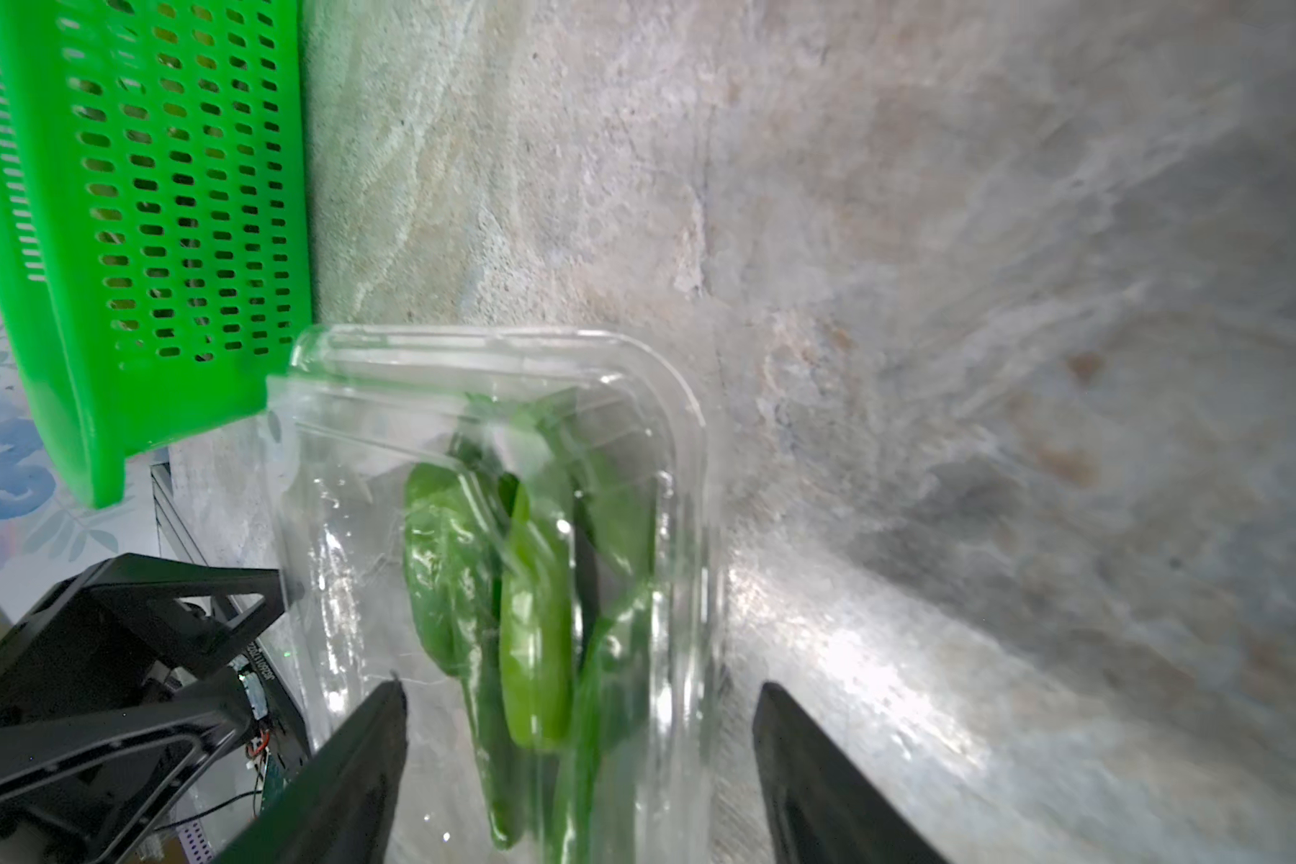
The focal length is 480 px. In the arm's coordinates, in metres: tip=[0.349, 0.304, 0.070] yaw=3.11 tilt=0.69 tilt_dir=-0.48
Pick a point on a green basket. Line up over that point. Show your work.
Green basket: at (126, 109)
Spot straight below the gripper: (710, 589)
Offset right in the picture ≈ -0.191 m
Offset up in the picture ≈ 0.139 m
Picture right, in the arm's axes = (cos(yaw), sin(yaw)) = (cos(3.11), sin(3.11)) = (-1.000, 0.032)
Picture up, in the arm's axes = (-sin(yaw), cos(yaw)) = (-0.032, -1.000)
Move = offset right · picture right + offset up · picture up = -0.191 · (-1.000, 0.032) + 0.139 · (-0.032, -1.000) = (0.187, -0.145) m
Target = tip + move = (0.349, 0.304) + (0.187, -0.145) = (0.536, 0.159) m
Length of the move = √(0.187² + (-0.145)²) = 0.237 m
Already lined up (within 0.02 m)? 0.237 ≥ 0.02, so no
